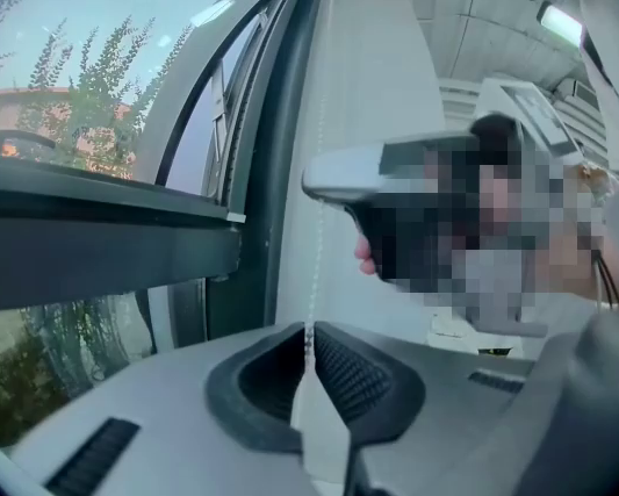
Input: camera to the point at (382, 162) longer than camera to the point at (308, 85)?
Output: no
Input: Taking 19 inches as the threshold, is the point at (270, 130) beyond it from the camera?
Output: no
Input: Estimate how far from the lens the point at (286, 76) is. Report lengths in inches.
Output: Looks like 8.6 inches.
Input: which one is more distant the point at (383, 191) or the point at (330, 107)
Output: The point at (330, 107) is more distant.
